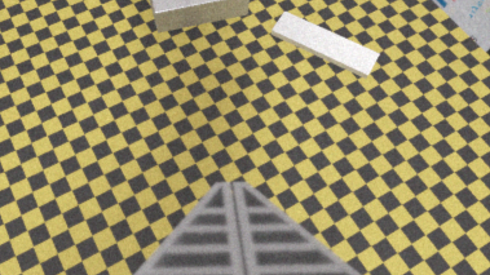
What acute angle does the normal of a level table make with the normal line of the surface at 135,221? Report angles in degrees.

0 deg

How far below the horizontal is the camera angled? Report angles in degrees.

64 deg

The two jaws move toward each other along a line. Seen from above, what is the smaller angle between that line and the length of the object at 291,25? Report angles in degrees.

33 deg

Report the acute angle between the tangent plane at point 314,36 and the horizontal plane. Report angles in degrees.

0 deg

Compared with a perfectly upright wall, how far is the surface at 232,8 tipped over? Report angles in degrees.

0 deg

